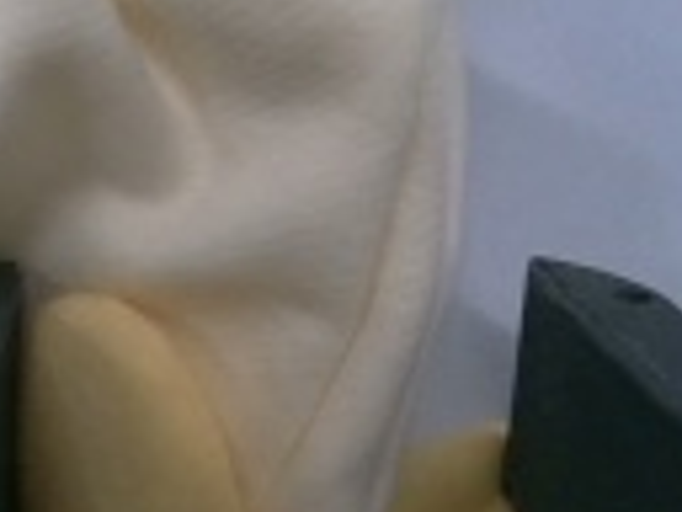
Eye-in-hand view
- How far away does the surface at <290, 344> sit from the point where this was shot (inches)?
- The depth is 3.6 inches.
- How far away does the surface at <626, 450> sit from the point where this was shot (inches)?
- The depth is 3.1 inches.
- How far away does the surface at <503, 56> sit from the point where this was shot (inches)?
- The depth is 5.2 inches.
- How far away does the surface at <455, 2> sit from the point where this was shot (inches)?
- The depth is 5.3 inches.
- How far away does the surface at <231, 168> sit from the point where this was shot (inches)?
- The depth is 3.7 inches.
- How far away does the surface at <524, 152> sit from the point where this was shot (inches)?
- The depth is 5.1 inches.
